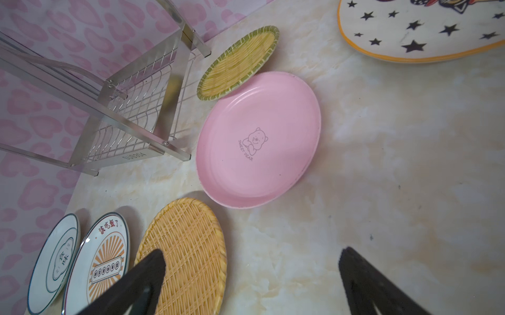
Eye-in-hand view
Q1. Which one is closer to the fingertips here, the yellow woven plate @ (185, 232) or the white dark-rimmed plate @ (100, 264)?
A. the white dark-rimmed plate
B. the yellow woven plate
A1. B

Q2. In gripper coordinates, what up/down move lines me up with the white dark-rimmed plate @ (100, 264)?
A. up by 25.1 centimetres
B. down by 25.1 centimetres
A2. B

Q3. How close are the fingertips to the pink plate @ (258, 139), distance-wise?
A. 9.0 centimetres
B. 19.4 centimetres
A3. B

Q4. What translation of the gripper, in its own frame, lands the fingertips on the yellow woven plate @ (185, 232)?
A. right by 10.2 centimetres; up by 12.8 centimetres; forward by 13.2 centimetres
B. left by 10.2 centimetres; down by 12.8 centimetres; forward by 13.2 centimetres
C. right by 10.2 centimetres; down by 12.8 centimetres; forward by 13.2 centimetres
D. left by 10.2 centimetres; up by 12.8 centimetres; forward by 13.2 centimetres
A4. B

